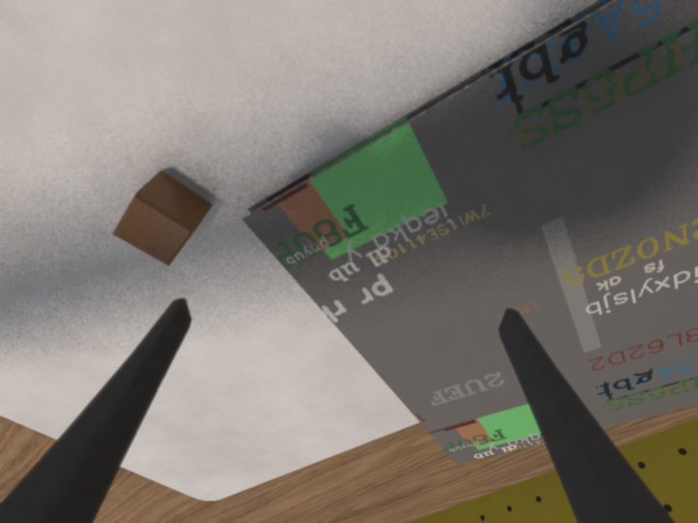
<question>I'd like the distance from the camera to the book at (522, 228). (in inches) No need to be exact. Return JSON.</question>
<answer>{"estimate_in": 6}</answer>
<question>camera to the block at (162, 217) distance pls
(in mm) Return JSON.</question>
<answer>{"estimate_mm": 138}</answer>
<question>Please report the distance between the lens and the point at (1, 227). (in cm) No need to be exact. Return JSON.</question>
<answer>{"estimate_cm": 17}</answer>
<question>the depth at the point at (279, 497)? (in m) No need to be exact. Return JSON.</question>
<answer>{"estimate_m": 0.34}</answer>
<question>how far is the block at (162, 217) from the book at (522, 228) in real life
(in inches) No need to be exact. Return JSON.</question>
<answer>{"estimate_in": 6}</answer>
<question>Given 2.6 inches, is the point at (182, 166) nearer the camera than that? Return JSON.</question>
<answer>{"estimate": false}</answer>
